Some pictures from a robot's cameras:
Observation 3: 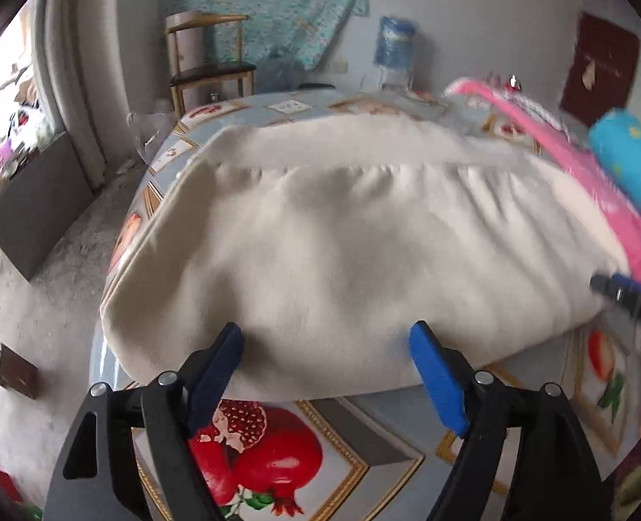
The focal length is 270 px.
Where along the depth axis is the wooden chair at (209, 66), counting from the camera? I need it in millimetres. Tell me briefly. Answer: That's 1006 millimeters.
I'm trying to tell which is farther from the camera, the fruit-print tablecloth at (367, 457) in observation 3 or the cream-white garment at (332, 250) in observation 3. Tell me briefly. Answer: The cream-white garment sits farther back.
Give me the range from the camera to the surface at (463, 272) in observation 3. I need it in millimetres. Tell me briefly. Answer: 149 millimeters from the camera.
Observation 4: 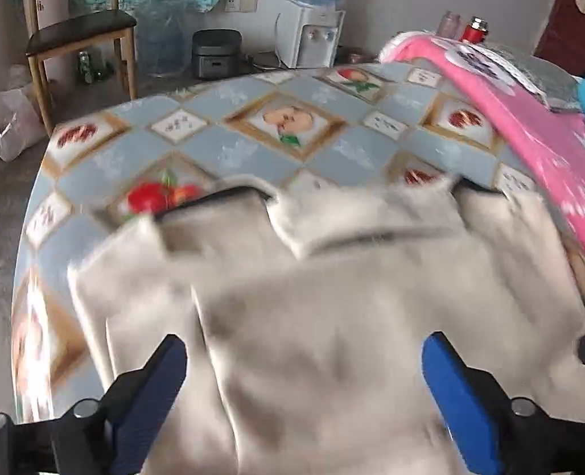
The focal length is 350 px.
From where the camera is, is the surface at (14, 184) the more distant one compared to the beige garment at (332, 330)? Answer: Yes
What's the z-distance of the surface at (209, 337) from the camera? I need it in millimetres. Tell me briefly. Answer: The depth is 226 millimeters.
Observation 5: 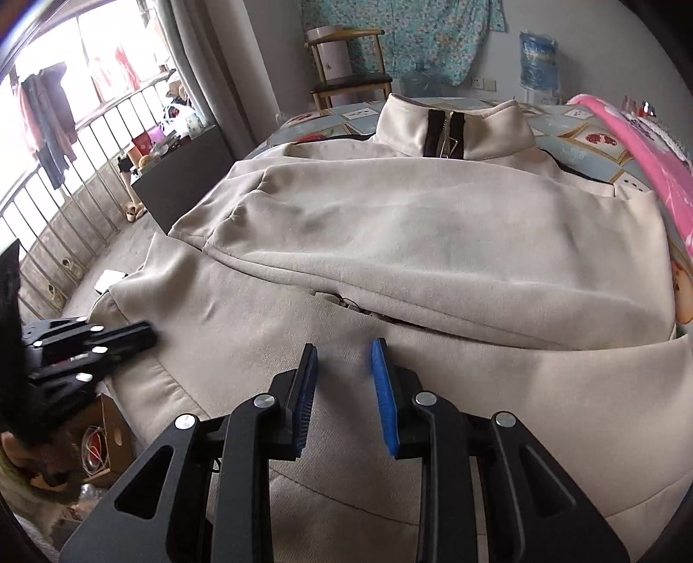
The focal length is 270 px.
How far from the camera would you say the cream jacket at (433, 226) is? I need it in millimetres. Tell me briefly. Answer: Roughly 170 millimeters.
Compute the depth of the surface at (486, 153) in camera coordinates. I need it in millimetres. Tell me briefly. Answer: 220 millimeters.
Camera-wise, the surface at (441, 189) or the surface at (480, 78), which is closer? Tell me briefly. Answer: I'd say the surface at (441, 189).
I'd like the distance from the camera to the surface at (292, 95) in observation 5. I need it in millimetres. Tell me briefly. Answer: The depth is 1370 millimeters.
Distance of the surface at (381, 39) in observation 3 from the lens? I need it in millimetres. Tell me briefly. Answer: It's 1248 millimeters away.
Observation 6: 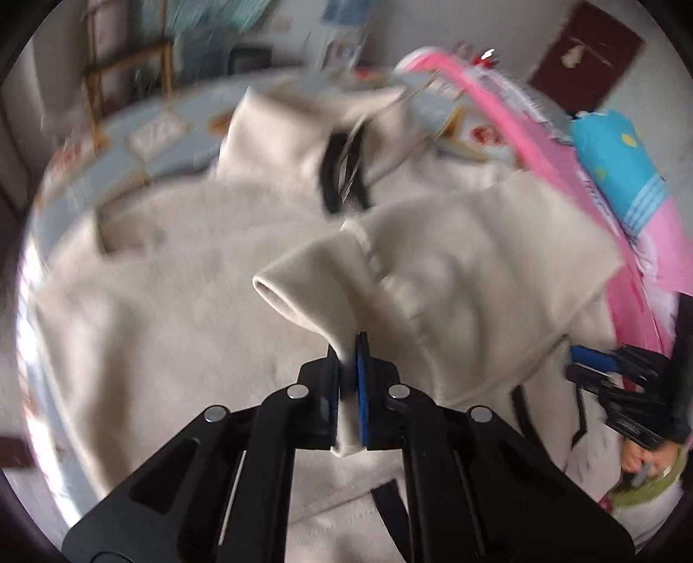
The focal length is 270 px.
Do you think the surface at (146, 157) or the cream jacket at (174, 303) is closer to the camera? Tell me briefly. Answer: I'd say the cream jacket at (174, 303).
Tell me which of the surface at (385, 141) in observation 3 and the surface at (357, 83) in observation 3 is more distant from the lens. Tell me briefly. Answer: Looks like the surface at (357, 83) in observation 3.
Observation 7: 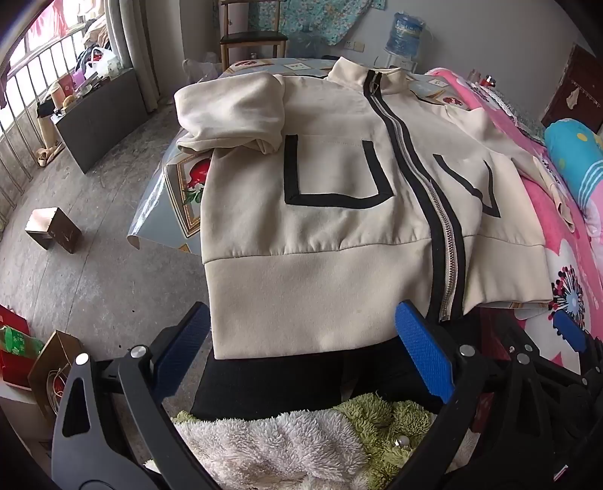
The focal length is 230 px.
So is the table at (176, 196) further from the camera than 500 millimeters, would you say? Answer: No
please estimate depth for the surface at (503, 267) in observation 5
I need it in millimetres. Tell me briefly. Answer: Depth: 136 millimeters.
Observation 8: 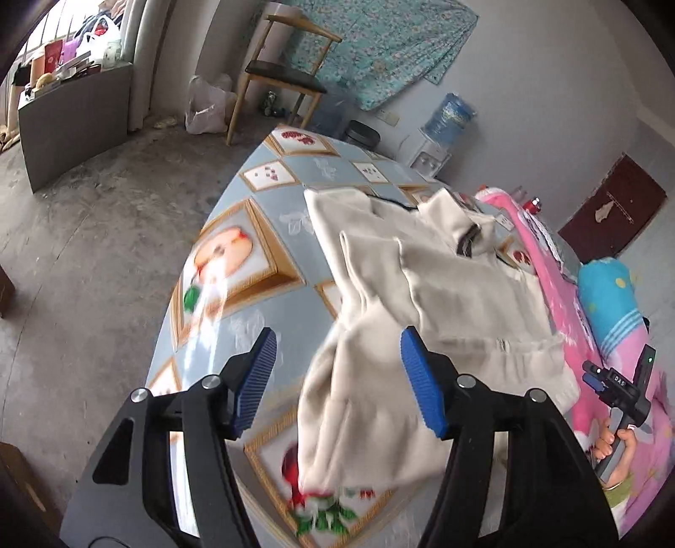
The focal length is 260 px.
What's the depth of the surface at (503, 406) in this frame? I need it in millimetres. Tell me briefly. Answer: Maybe 64 millimeters.
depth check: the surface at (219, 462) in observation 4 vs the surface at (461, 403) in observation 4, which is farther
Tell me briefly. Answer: The surface at (219, 462) in observation 4 is further away.
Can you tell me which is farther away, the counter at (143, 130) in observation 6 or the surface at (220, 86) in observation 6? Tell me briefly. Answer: It would be the surface at (220, 86) in observation 6.
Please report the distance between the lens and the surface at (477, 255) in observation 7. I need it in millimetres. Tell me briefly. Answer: Somewhere near 212 millimeters.
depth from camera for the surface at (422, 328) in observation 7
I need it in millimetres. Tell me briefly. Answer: I'd say 82 millimeters.
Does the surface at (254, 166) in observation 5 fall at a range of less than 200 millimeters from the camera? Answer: No
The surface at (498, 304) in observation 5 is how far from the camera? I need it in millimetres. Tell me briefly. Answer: About 110 millimeters.
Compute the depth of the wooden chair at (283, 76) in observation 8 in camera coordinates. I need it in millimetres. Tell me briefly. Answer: Close to 938 millimeters.
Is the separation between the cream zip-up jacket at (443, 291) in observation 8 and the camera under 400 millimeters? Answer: Yes
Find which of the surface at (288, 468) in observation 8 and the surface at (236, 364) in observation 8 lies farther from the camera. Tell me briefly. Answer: The surface at (288, 468) in observation 8, I'd say.
